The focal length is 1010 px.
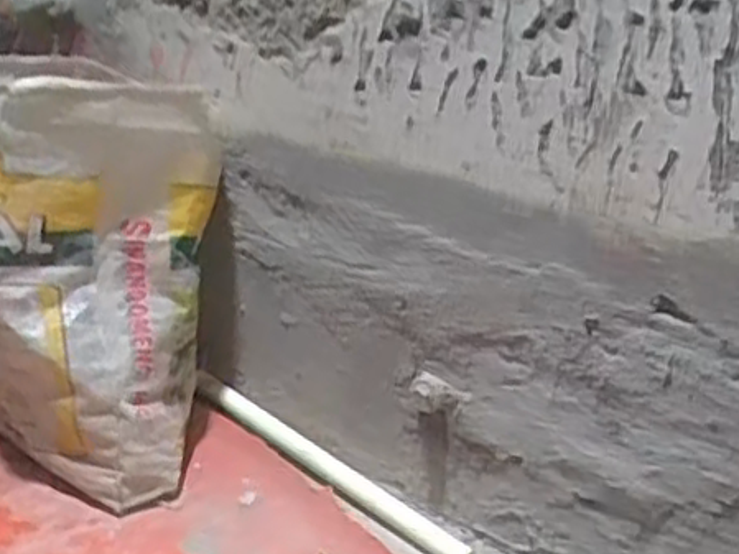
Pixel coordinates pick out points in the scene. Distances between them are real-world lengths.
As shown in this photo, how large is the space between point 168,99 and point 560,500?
1.794 feet

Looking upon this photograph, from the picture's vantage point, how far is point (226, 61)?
1120 millimetres

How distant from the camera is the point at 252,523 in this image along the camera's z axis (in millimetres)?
1038

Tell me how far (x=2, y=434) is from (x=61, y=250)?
252 mm

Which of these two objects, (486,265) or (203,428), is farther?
(203,428)

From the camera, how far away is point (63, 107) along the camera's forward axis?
0.978 metres

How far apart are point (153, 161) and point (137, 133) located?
4.1 cm

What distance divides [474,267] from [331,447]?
0.306 m

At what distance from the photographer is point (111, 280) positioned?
3.485 feet

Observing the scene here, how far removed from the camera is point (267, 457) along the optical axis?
1.142 meters

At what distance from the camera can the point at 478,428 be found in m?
1.007

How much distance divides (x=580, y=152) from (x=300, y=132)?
329 millimetres

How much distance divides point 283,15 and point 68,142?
257 mm

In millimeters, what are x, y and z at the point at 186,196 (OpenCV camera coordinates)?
(-197, -87, 1081)

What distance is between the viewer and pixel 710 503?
0.860 m

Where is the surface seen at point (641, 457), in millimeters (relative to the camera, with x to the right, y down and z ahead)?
(239, 159, 891)

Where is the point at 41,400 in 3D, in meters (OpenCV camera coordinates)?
(-0.345, 0.130, 1.054)

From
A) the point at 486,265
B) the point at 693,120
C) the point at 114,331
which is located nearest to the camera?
the point at 693,120

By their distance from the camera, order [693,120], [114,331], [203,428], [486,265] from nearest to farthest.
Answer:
1. [693,120]
2. [486,265]
3. [114,331]
4. [203,428]

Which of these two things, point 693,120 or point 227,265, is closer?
point 693,120

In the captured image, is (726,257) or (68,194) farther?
(68,194)

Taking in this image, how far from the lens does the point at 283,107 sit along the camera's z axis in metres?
1.066

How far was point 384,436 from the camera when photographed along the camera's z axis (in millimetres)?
1091
